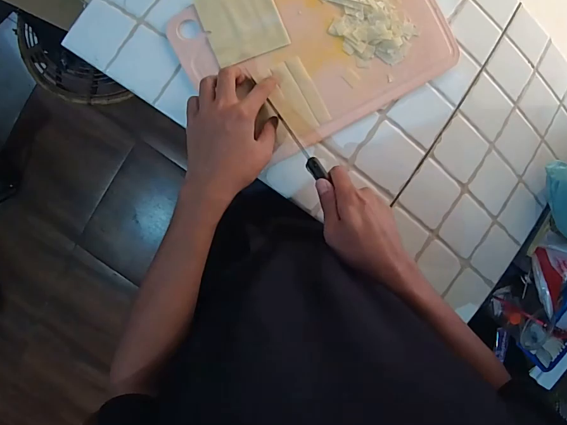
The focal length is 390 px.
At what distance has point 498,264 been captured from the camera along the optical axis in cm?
56.8

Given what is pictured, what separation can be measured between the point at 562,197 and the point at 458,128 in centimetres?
19.9

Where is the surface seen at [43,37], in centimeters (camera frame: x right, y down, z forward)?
(-64.3, -48.0, 83.2)

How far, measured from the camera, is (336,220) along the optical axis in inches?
16.52

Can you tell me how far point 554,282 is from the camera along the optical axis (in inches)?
23.36

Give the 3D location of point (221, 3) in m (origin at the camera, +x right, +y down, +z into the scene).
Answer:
(-0.076, -0.266, 0.441)

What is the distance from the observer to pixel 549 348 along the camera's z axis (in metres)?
0.764

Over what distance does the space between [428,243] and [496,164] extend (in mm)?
166

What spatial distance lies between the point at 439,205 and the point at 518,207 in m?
0.161

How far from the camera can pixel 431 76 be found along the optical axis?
1.616 feet

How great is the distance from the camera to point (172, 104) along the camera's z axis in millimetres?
467

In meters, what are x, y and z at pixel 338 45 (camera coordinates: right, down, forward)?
(0.072, -0.215, 0.469)

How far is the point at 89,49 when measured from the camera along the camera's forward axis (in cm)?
43.6

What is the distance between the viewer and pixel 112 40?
43.7 cm

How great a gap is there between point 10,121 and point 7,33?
0.378 meters

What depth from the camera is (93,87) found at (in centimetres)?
89.5
